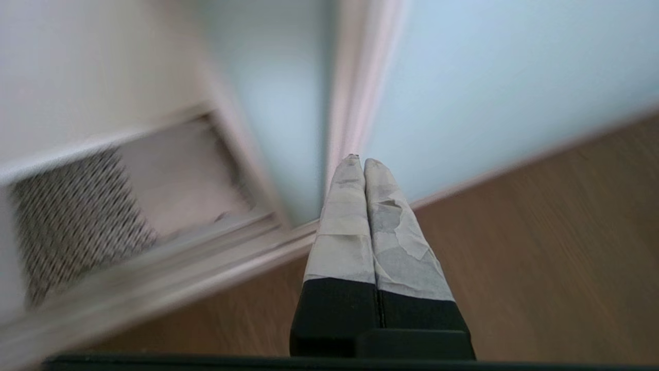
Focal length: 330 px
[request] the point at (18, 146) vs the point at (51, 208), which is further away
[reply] point at (51, 208)
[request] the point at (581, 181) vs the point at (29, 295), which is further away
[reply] point at (581, 181)
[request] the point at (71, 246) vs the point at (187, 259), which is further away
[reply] point at (187, 259)
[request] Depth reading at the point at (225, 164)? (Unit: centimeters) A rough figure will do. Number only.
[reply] 68
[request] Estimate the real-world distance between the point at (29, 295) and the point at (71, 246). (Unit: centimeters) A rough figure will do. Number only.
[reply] 12
